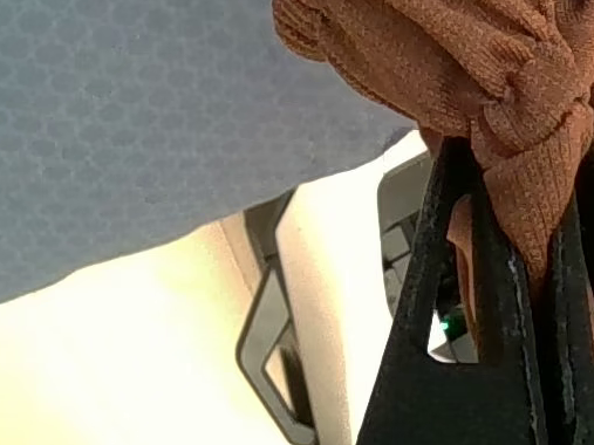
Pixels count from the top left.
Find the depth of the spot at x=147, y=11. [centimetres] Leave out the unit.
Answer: 19.2
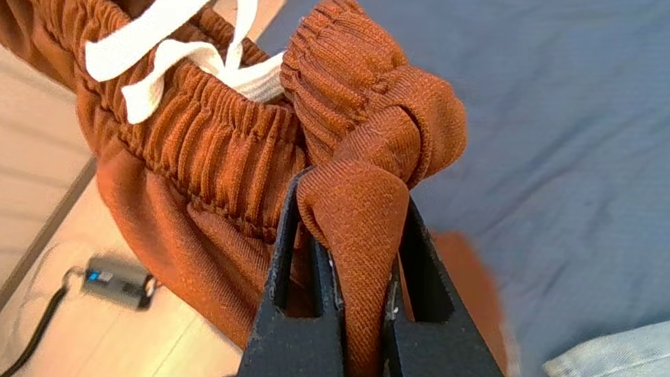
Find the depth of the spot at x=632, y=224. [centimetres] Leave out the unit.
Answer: 41.1
